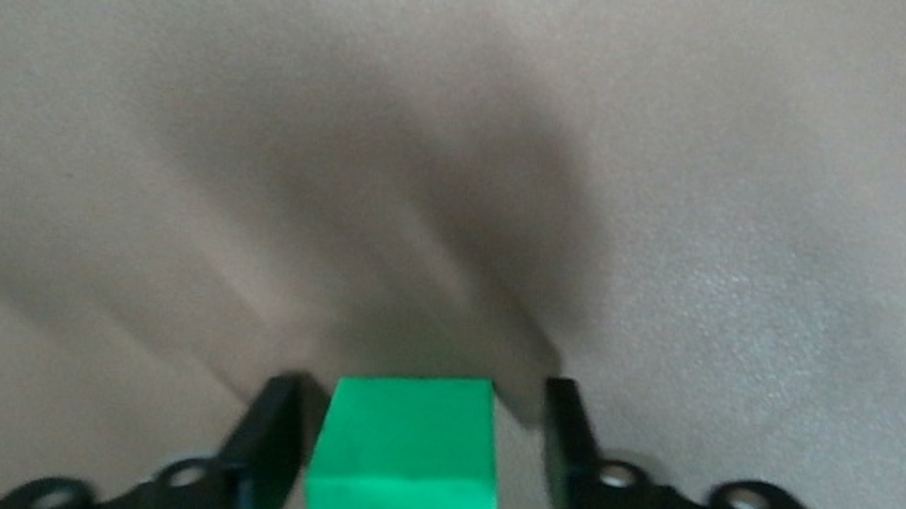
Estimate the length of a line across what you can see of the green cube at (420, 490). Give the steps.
True size: about 3.3 cm
Opposite edges: (305, 490), (496, 490)
Size in pixels = 496 - 305 = 191 px
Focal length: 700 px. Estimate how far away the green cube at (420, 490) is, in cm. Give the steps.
Depth = focal length * true size / size in pixels = 700 * 3.3 / 191 = 12.1 cm
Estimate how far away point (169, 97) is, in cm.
13.2
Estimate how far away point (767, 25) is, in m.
0.128
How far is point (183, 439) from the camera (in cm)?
15.2
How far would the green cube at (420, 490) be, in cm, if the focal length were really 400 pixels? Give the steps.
Depth = focal length * true size / size in pixels = 400 * 3.3 / 191 = 6.9 cm
